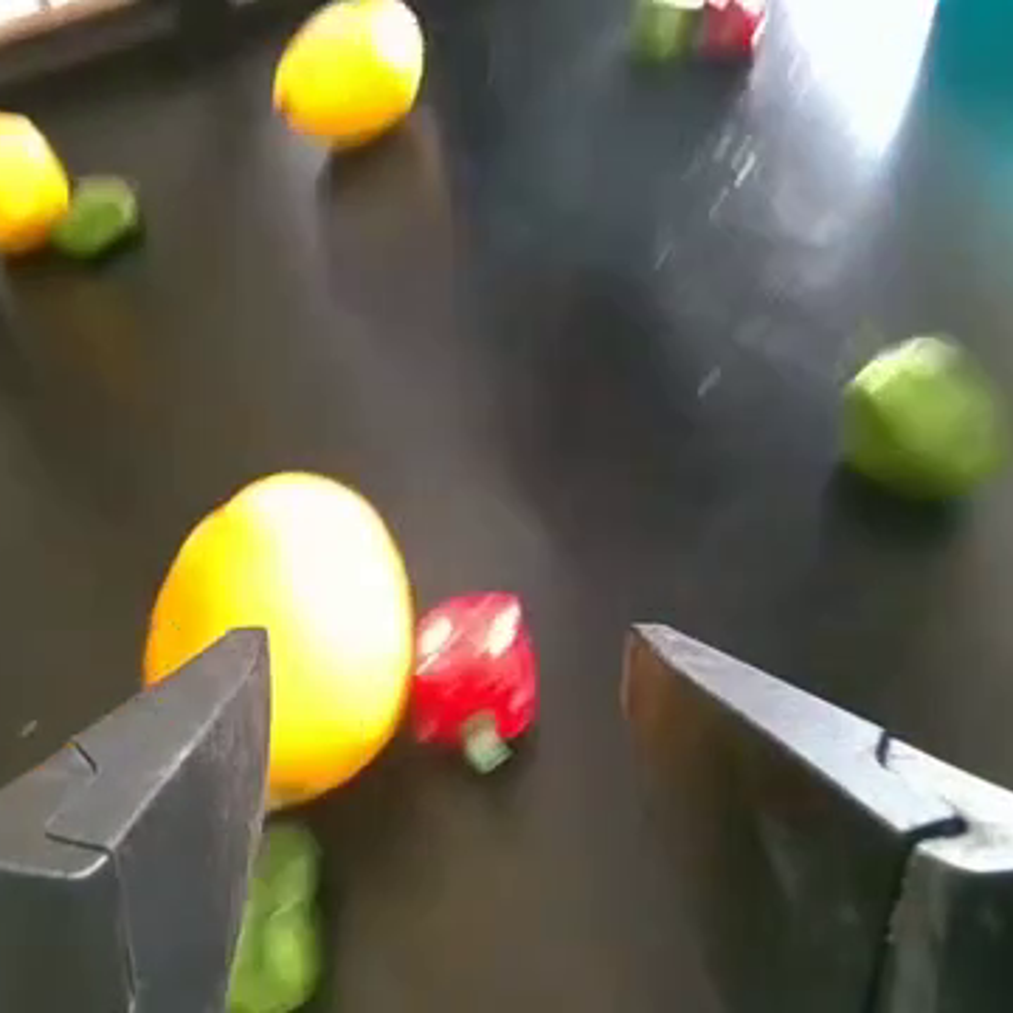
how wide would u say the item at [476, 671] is 2.9 cm
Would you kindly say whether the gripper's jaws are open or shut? The gripper's jaws are open, with a clear gap between their tips.
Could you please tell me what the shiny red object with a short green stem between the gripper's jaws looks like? It looks like a small red bell pepper.
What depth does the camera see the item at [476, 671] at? 20.1 cm
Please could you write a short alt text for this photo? An open two-jaw gripper reaches over a dark, shiny surface scattered with yellow, green and red items that look like fruit and vegetables.
